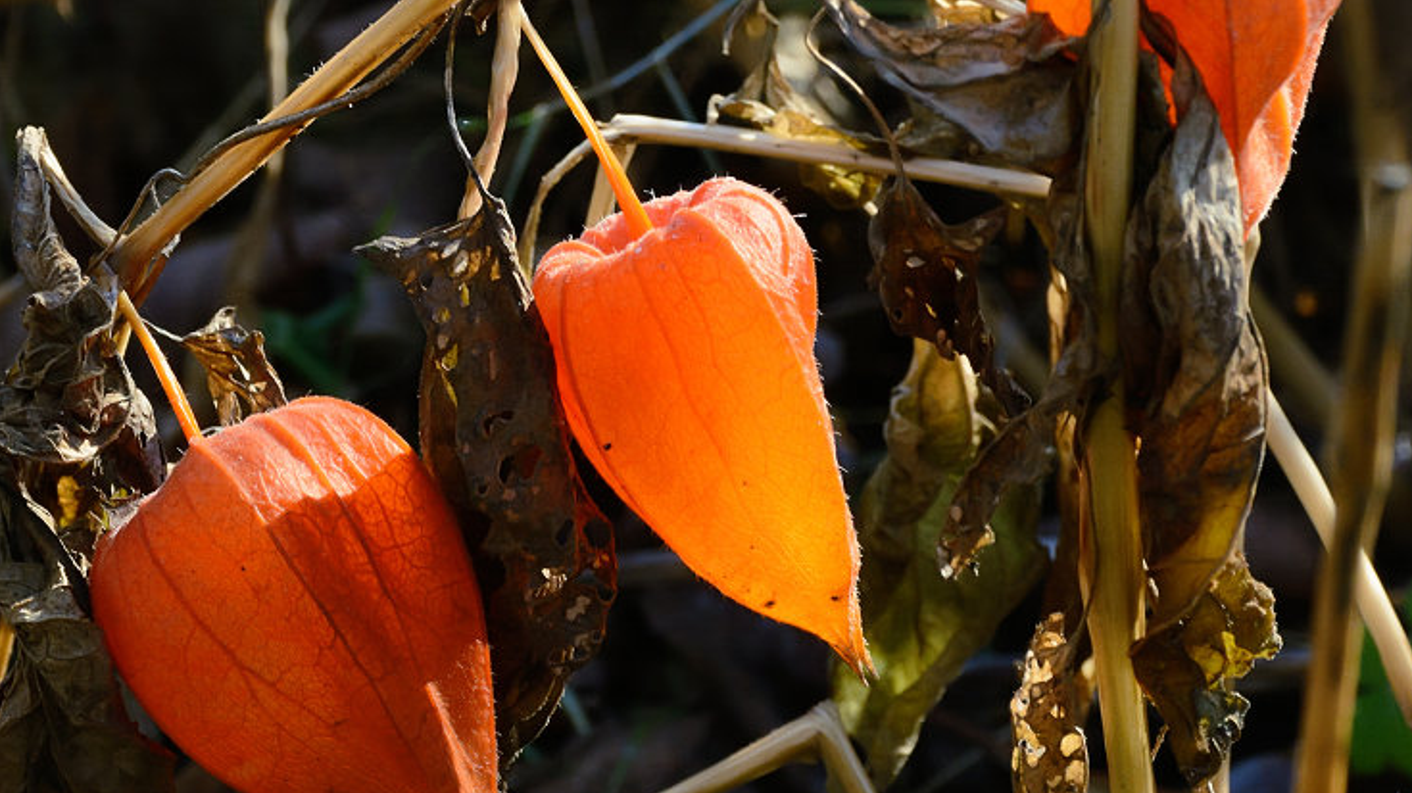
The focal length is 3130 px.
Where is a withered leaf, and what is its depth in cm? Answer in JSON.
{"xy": [1193, 438], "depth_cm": 27.5}
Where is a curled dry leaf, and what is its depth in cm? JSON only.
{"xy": [35, 565], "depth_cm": 29.6}
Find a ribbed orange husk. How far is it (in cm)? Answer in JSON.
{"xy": [316, 630], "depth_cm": 28.8}
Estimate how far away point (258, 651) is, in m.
0.288
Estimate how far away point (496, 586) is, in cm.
30.1
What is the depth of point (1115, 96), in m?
0.270
